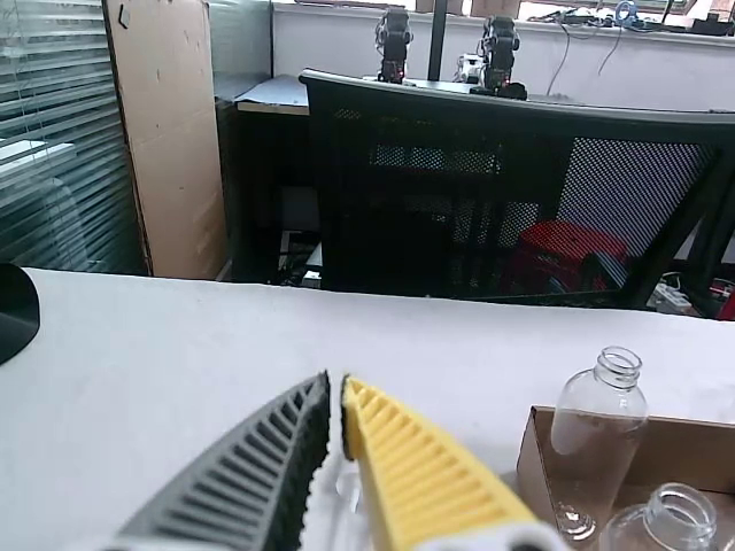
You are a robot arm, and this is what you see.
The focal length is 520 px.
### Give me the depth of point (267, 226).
207.6 centimeters

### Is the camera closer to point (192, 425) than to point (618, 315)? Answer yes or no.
yes

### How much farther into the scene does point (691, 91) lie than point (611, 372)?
172.9 centimeters

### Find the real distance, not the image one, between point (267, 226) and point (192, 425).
173.5 centimeters

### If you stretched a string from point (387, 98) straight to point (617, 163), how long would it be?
31.2 centimeters

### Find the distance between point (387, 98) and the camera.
62.6 centimeters

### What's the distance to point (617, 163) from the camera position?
67.6 centimeters

